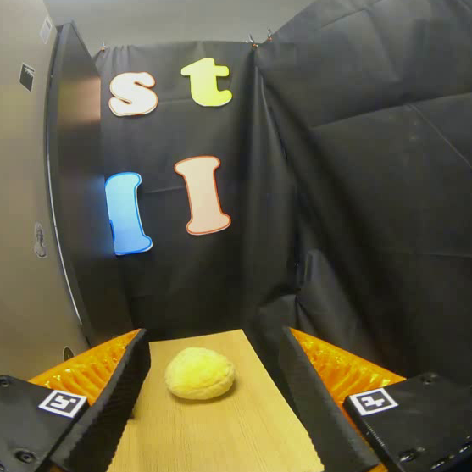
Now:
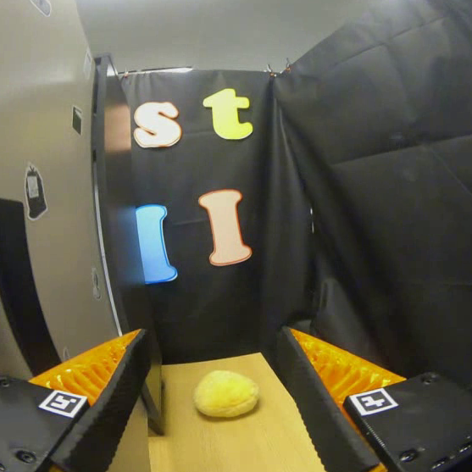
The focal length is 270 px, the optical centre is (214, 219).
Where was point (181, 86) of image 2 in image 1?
[159, 57]
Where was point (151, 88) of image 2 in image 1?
[128, 60]
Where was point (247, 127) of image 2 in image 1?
[226, 94]
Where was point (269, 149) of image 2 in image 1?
[250, 117]
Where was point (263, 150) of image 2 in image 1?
[243, 118]
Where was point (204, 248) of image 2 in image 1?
[180, 217]
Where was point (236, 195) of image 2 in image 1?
[214, 161]
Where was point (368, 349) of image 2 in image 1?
[355, 328]
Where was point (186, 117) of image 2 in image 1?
[163, 86]
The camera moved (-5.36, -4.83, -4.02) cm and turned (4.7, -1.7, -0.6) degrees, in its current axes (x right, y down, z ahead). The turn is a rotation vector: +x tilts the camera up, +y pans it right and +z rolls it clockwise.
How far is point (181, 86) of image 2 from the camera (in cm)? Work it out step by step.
In image 1: (159, 57)
Lens distortion: too large to triangulate
Estimated depth ≈ 103.7 cm
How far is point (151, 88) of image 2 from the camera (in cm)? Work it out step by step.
In image 1: (128, 60)
Lens distortion: too large to triangulate
Estimated depth ≈ 100.7 cm
